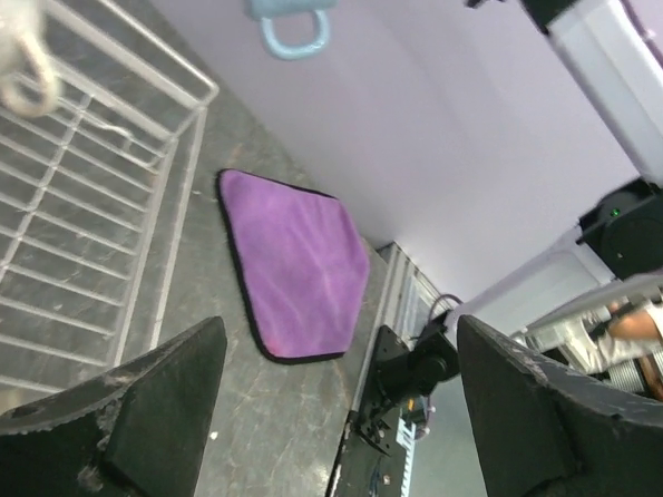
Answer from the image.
With x increasing rightward in the image, would sorting the list [the mug @ column 12, row 20, the handle @ column 285, row 52] by ascending x leave it unchanged?
=> yes
If this photo were rotated a quarter turn clockwise, which part would the mug @ column 12, row 20 end up in, top or bottom?
=> top
